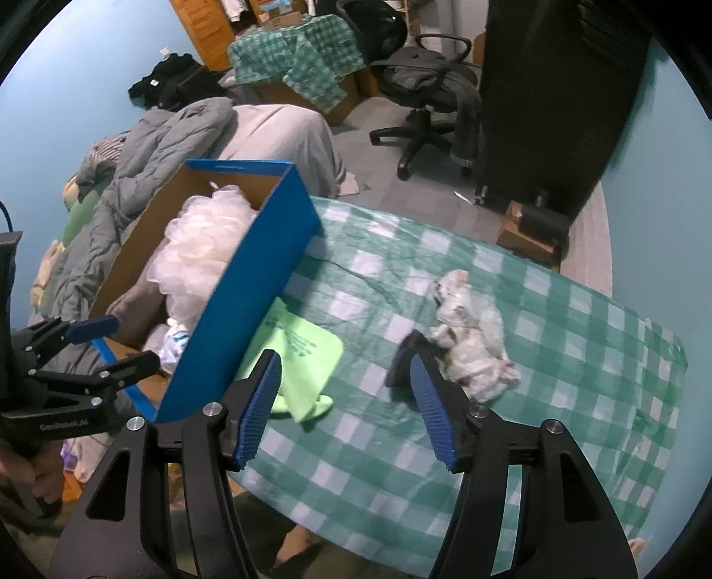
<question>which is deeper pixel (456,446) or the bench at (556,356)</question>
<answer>The bench at (556,356)</answer>
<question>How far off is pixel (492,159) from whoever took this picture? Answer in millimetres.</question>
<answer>860 mm</answer>
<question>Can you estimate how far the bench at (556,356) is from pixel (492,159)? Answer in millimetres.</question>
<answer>910 mm</answer>
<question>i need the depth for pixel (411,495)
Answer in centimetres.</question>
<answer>21.5 cm</answer>
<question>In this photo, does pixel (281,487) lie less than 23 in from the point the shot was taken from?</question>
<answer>Yes</answer>
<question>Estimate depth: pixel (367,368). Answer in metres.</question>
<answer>0.283 m</answer>
